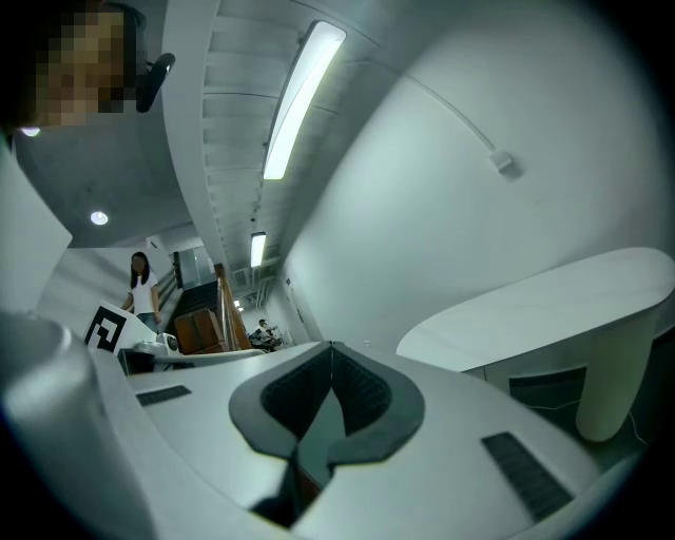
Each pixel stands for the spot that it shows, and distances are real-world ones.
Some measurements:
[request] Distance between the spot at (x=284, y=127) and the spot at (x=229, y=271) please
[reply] 312.3 centimeters
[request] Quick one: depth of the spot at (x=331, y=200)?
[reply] 152.5 centimeters
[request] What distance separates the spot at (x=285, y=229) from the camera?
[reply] 273.6 centimeters
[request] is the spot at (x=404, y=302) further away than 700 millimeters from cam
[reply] yes
